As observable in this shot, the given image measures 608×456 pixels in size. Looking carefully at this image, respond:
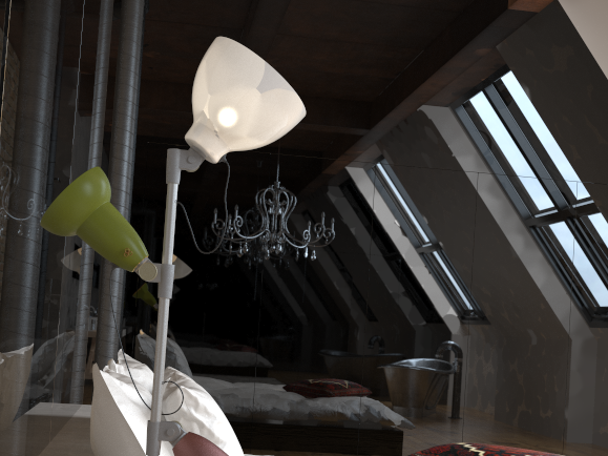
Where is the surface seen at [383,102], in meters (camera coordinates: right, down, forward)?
(0.50, -0.78, 5.89)

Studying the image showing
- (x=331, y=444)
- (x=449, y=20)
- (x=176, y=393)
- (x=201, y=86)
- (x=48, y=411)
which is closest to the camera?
(x=201, y=86)

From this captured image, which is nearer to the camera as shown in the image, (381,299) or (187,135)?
(187,135)

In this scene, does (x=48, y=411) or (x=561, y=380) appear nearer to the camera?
(x=48, y=411)

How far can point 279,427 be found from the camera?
18.4 ft

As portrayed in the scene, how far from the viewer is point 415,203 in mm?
5859

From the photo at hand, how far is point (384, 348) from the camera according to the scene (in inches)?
226

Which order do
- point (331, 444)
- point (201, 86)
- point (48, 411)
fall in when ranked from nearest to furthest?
point (201, 86) → point (48, 411) → point (331, 444)

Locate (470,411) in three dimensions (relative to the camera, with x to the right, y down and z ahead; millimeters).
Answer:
(1043, 1146, 5792)

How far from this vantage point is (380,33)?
593 cm

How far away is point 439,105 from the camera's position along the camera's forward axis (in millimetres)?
5946

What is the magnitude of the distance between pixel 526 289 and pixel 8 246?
14.4 ft

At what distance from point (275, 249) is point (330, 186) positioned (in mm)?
519

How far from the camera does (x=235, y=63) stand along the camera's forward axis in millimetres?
1988

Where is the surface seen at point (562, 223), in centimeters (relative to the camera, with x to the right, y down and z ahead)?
(165, -3, 600)

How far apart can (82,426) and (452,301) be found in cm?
282

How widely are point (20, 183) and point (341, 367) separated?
3.75 meters

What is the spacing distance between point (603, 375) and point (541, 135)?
62.4 inches

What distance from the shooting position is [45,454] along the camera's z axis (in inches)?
115

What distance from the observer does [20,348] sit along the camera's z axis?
2351 millimetres

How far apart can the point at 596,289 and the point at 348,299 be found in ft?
5.32

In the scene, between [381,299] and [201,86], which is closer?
[201,86]

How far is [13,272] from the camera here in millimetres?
2159
